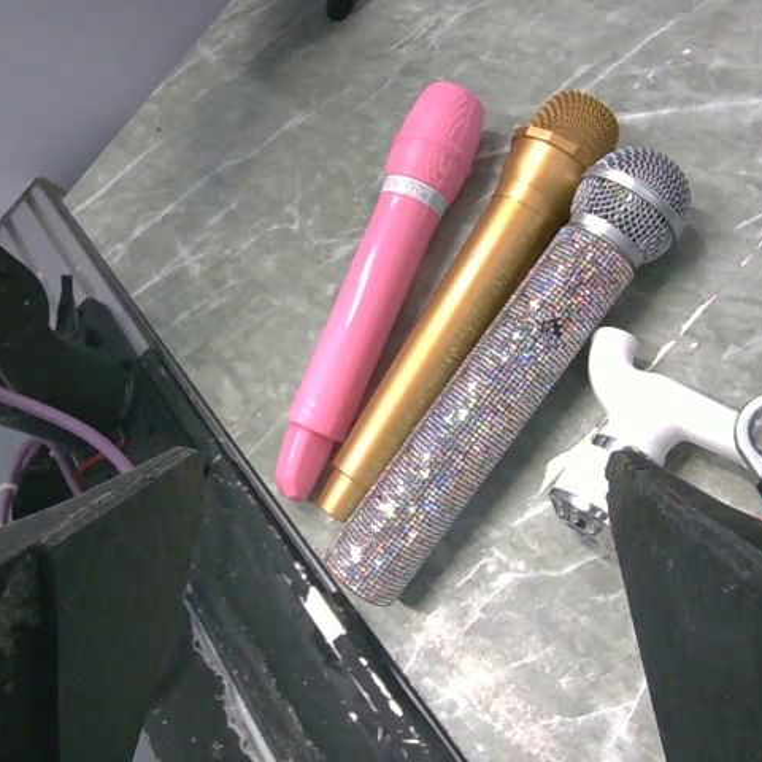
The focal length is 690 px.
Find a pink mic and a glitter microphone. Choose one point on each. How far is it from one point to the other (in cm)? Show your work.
Pink mic: at (427, 170), depth ≈ 35.9 cm
Glitter microphone: at (632, 197), depth ≈ 28.6 cm
Difference across the image ≈ 9.1 cm
Depth difference = 35.9 - 28.6 = 7.3 cm
Distance = sqrt(difference across the image^2 + depth difference^2) = sqrt(9.1^2 + 7.3^2) = 11.7 cm
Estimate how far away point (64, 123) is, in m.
0.612
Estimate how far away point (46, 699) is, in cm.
8.9
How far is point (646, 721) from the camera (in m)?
0.256
